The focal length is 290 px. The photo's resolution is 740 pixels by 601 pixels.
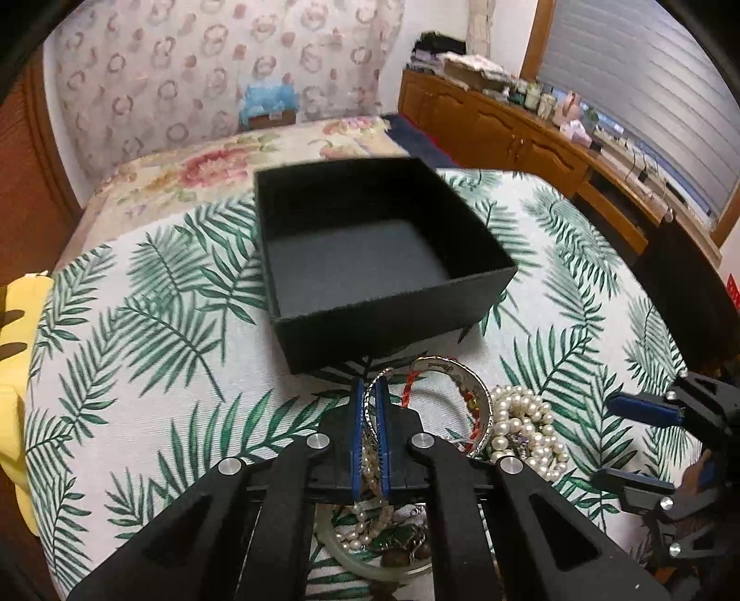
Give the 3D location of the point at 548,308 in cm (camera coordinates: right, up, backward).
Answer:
(14.8, 0.6, -20.2)

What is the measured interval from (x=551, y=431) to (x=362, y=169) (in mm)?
219

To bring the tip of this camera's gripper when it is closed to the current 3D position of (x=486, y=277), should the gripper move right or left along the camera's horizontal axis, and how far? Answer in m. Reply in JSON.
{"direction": "right", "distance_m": 0.058}

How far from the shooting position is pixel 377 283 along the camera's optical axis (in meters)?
0.190

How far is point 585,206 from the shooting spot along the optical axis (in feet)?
3.011

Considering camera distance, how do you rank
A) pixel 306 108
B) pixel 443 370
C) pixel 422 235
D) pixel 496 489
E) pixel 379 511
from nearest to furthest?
1. pixel 496 489
2. pixel 379 511
3. pixel 443 370
4. pixel 422 235
5. pixel 306 108

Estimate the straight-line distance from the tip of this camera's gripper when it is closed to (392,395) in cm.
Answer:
2.6

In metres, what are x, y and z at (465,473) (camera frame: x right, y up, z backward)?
(0.025, -0.042, -0.064)

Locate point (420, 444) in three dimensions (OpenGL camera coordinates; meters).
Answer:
(0.015, -0.038, -0.076)

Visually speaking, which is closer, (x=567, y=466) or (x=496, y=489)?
(x=496, y=489)

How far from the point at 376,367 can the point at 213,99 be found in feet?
6.498

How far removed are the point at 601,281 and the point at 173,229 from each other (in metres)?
0.438

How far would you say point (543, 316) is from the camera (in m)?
0.196

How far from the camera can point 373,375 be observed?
0.157m

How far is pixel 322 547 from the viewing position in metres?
0.102

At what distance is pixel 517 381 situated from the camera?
163 mm

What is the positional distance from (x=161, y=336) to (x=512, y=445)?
0.221 m

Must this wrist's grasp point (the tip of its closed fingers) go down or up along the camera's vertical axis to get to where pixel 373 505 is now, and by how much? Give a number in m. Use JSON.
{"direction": "down", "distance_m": 0.059}

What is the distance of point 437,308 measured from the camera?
0.140 meters

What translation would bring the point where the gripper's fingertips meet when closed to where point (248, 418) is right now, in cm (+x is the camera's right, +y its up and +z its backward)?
(-6.4, -2.0, -0.4)

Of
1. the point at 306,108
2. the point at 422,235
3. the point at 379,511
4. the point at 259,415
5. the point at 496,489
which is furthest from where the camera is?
the point at 306,108

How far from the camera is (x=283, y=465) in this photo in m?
0.068

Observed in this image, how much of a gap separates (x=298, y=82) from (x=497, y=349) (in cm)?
201.4

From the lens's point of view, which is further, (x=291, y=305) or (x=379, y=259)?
(x=379, y=259)

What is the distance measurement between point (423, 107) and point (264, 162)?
1365 millimetres

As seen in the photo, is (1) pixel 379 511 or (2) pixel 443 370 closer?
(1) pixel 379 511

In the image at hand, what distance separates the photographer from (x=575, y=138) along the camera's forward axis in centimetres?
86.5
